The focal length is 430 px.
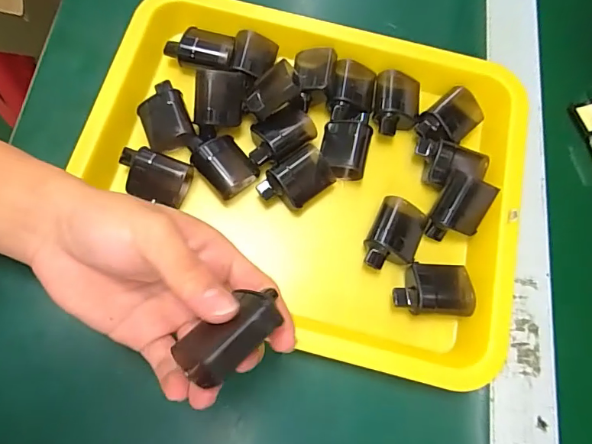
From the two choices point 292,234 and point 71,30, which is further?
point 71,30

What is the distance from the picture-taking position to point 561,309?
0.96 meters

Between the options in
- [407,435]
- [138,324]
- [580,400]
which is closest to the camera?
[138,324]

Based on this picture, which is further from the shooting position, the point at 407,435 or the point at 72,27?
the point at 72,27

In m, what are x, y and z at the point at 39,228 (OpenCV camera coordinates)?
(-0.138, 0.003, 0.225)

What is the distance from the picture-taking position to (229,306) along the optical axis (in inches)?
7.22

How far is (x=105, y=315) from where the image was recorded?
0.734 feet

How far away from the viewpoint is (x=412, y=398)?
0.32 meters

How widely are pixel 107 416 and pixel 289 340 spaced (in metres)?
0.18

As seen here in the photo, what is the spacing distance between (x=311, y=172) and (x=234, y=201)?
0.07 meters

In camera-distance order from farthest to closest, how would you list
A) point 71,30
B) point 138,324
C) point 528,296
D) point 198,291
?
point 71,30, point 528,296, point 138,324, point 198,291

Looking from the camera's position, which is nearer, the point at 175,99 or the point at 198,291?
the point at 198,291

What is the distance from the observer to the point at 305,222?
0.34 meters

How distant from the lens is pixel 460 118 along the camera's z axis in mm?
387

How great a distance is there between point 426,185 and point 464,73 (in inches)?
4.02

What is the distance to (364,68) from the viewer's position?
0.37 m

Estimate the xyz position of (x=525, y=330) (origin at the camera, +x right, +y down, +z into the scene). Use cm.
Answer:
(17.2, 8.2, 33.6)

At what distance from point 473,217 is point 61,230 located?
290 millimetres

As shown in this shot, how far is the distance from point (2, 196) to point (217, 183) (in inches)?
5.54

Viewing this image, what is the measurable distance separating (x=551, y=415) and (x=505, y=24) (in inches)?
14.63

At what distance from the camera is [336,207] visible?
0.35 metres

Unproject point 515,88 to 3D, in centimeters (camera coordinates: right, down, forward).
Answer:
(17.7, -10.8, 35.8)

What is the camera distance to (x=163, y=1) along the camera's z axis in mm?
358
